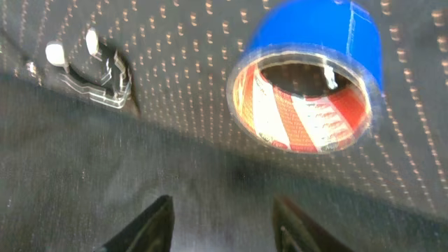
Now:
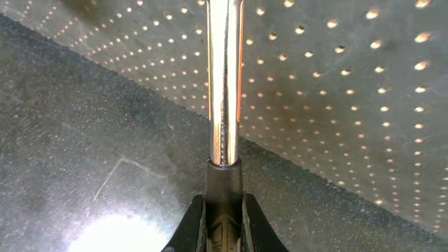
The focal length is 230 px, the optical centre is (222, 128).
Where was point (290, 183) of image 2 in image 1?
out of view
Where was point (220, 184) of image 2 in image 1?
moved
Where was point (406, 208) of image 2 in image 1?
out of view
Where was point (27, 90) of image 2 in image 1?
[192, 206]
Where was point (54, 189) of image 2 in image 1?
out of view
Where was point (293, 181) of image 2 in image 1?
out of view
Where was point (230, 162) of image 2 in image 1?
moved
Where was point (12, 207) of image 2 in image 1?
out of view
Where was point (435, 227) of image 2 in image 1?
out of view
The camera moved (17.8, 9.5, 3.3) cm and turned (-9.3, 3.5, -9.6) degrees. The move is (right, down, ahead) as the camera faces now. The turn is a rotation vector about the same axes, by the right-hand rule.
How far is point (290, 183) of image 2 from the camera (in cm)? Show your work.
Match in image 1: out of view, so can't triangulate
Depth by eye ~ 28.8 cm
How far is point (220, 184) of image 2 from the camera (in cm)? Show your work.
Match in image 1: it moved, so can't triangulate
Depth by eye ~ 8.6 cm
